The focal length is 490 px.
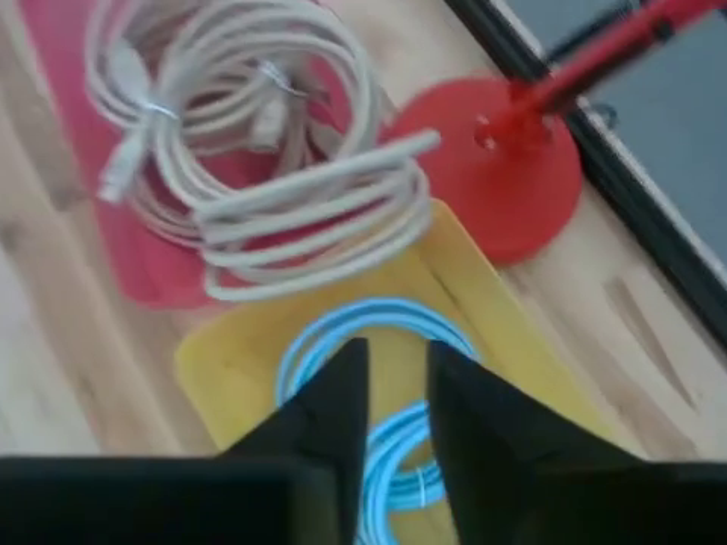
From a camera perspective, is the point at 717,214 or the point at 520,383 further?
the point at 717,214

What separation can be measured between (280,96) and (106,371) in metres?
0.217

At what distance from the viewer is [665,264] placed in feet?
1.215

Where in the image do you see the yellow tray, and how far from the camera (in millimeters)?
(232,380), 330 millimeters

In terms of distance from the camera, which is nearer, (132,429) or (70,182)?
(132,429)

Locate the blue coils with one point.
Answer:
[374,348]

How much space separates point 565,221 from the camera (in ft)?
1.160

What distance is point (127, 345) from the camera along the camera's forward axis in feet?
1.091

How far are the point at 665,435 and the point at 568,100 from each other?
0.781ft

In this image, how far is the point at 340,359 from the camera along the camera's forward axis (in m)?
0.093

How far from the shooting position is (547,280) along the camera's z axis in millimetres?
367

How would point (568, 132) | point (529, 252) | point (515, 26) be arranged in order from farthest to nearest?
point (515, 26) > point (568, 132) > point (529, 252)

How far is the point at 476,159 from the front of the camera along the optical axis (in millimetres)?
358

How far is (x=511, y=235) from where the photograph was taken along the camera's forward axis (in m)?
0.348

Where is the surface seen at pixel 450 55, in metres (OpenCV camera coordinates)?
(0.073, -0.182, 0.414)

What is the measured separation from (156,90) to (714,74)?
1.819 m

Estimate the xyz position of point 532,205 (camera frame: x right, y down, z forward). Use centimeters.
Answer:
(12.0, -4.8, 35.3)

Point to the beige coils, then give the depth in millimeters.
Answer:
(247, 138), 332 millimeters

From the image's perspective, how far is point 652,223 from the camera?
37.3cm
